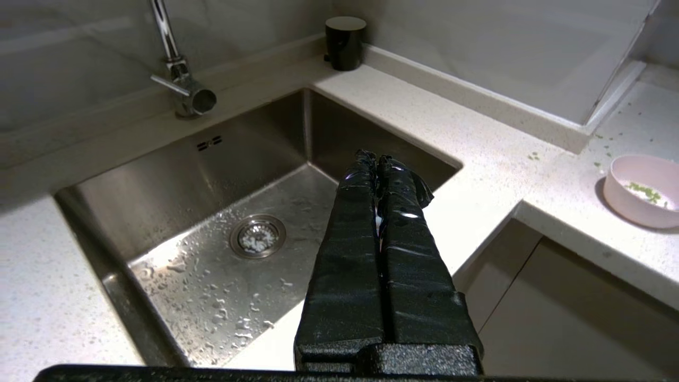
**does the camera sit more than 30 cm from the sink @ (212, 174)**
Yes.

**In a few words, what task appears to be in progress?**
Possibly tidying or cleaning a kitchen counter

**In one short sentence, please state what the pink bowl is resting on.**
The pink bowl is resting on the light speckled countertop.

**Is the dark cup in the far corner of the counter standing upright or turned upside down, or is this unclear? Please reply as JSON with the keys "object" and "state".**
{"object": "dark cup", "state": "unclear"}

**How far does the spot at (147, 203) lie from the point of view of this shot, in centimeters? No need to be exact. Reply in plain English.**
It's 63 cm away.

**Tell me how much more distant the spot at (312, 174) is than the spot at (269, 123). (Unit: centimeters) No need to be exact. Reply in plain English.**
by 11 cm

